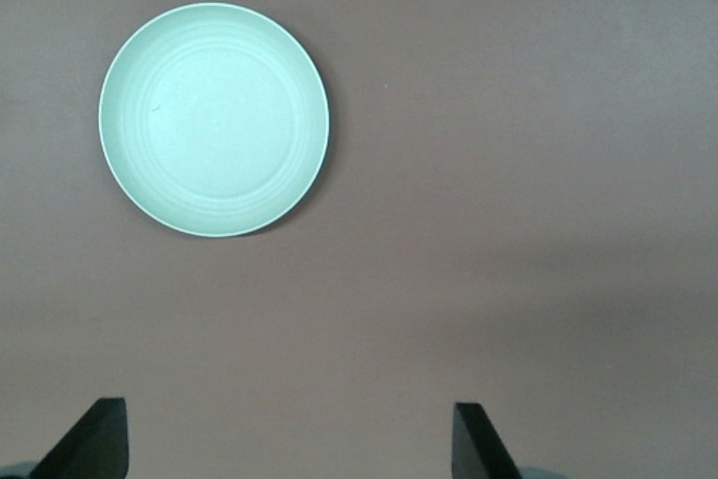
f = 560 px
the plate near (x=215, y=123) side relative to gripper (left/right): Left
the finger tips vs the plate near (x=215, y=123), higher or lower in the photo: Lower
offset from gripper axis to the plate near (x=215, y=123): Left: 103 mm, up: 101 mm
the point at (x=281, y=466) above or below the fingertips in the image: Below
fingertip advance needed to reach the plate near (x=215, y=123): 413 mm
